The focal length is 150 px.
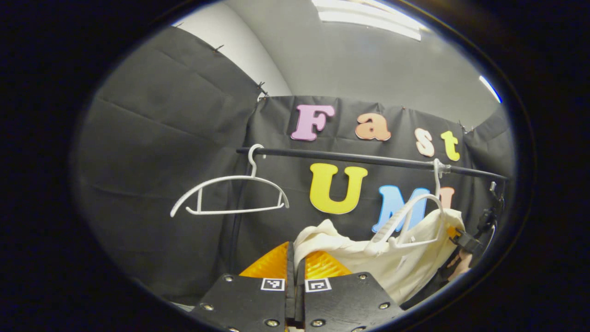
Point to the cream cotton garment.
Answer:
[406, 258]

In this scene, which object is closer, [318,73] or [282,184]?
[282,184]

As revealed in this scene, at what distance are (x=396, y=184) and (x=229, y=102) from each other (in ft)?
4.193

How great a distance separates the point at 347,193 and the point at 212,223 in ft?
2.763

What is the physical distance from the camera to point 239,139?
1.006m

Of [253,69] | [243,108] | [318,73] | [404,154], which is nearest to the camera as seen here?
[404,154]

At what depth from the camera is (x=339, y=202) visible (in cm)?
75.4

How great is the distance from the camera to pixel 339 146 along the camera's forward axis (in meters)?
0.901

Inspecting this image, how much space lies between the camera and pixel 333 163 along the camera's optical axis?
2.763 ft

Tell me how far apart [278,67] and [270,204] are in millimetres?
2606

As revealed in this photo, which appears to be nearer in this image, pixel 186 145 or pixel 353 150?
pixel 186 145

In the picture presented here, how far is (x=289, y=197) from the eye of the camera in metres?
0.816

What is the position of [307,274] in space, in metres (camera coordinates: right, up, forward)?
(0.010, -0.084, 0.077)

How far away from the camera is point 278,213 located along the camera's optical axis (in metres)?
0.791

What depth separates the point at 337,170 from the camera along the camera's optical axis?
82.0 cm

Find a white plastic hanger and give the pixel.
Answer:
[410,221]

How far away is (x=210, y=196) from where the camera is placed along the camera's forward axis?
0.768 metres

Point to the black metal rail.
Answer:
(368,159)

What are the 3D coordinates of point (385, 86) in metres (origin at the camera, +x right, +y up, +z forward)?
(1.543, 1.569, 1.744)

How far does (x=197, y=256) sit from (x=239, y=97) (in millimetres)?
1341
